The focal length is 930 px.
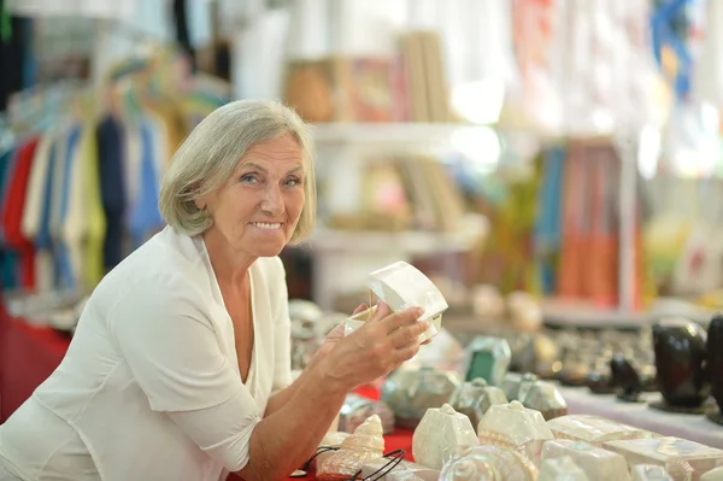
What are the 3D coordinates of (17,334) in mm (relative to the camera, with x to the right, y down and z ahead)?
(-1428, 390, 3861)

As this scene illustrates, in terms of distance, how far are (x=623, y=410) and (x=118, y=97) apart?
14.2 feet

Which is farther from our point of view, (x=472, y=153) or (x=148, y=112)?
(x=472, y=153)

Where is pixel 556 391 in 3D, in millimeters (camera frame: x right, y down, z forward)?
(374, 290, 1789)

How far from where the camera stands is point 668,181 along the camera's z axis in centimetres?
575

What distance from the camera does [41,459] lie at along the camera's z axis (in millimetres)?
1700

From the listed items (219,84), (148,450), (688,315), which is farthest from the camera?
(219,84)

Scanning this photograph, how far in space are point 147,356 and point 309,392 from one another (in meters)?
0.29

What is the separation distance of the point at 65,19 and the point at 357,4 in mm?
2423

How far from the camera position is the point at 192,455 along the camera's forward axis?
1.70m

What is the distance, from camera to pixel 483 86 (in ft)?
19.1

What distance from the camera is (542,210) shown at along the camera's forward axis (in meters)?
5.72

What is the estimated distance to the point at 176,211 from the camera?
5.76ft

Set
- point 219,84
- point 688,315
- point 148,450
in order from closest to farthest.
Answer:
point 148,450, point 688,315, point 219,84

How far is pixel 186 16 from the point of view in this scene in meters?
5.18

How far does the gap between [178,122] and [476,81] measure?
6.04 ft

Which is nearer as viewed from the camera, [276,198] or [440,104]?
[276,198]

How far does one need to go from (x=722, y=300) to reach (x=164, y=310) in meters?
4.28

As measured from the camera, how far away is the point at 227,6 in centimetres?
494

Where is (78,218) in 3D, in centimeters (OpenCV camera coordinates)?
(-166, -13, 548)

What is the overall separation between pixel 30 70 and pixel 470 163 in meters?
3.03

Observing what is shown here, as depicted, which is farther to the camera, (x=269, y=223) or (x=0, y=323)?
(x=0, y=323)

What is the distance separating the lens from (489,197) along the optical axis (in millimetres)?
6492
